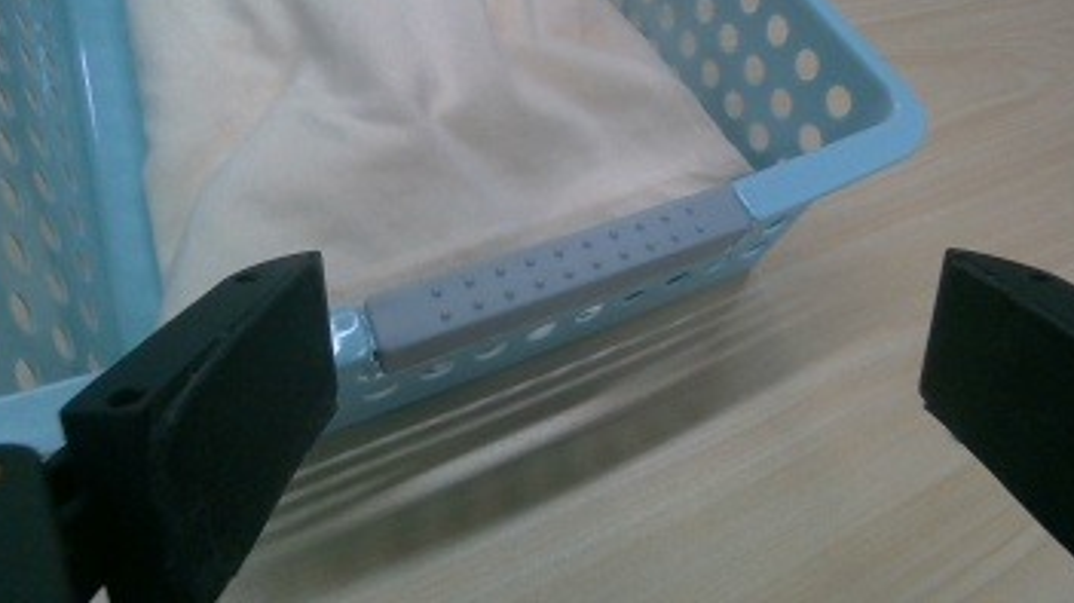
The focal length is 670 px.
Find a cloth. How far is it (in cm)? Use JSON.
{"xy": [417, 108], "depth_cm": 19.4}
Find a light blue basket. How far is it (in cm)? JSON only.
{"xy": [35, 289], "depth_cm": 14.3}
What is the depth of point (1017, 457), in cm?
7.8
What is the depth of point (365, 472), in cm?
17.9
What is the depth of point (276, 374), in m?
0.077
